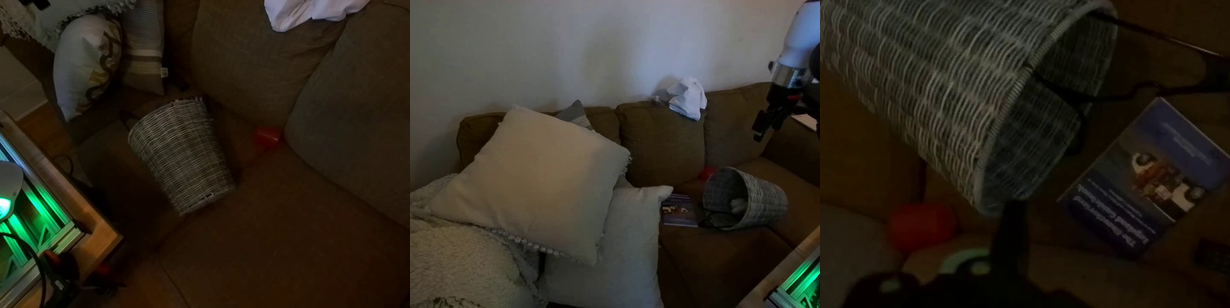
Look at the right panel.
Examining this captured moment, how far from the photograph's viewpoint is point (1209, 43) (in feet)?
2.12

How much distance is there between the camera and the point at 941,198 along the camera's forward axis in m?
0.84

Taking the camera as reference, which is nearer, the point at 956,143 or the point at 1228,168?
the point at 956,143

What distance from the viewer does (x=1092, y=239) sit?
794 mm

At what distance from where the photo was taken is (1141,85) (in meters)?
0.68

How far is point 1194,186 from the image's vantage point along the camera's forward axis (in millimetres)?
720

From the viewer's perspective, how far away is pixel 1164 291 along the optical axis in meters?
0.76

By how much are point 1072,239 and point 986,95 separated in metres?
0.38

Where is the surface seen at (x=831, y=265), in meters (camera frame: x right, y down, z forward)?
(-0.303, 0.175, 0.812)

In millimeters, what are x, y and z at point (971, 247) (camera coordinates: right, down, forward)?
(-86, 153, 825)

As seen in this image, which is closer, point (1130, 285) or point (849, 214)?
point (1130, 285)

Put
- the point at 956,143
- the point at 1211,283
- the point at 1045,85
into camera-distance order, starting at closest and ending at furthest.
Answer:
the point at 956,143 < the point at 1045,85 < the point at 1211,283

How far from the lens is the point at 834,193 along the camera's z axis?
2.889 feet

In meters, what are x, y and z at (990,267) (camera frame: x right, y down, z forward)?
(-0.008, 0.026, 0.117)

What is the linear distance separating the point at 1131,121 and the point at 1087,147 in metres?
0.08

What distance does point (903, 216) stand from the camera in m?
0.84

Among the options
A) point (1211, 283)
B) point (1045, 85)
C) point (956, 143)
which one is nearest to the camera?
point (956, 143)

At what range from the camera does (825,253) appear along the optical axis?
2.709 feet

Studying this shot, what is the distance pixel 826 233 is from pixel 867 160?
5.49 inches

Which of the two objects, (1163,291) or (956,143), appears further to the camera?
(1163,291)

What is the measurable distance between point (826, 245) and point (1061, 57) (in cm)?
48.8

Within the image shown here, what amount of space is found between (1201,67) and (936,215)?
469mm

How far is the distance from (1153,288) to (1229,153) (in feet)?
0.78
